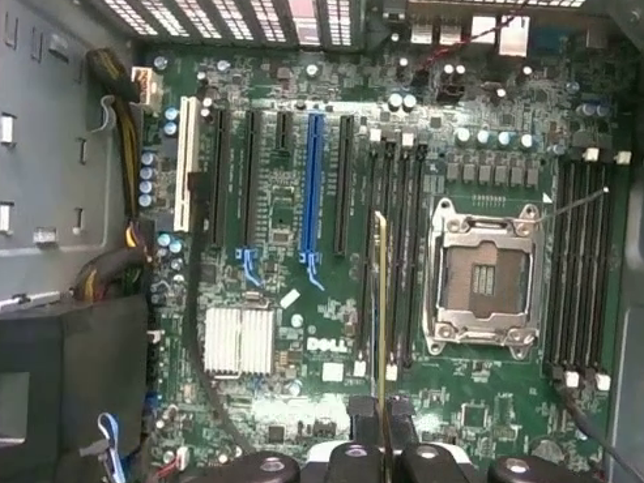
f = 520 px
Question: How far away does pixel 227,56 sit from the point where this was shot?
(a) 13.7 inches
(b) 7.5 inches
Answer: (a) 13.7 inches

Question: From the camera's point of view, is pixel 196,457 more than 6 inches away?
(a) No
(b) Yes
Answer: (b) Yes

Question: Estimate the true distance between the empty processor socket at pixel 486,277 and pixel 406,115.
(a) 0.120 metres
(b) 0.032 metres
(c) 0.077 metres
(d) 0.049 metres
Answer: (a) 0.120 metres

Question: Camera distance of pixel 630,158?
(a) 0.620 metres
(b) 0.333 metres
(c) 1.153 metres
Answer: (b) 0.333 metres

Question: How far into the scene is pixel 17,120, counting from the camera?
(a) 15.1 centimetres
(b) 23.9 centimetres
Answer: (b) 23.9 centimetres

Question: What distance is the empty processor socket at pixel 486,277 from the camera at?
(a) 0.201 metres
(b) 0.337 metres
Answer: (b) 0.337 metres

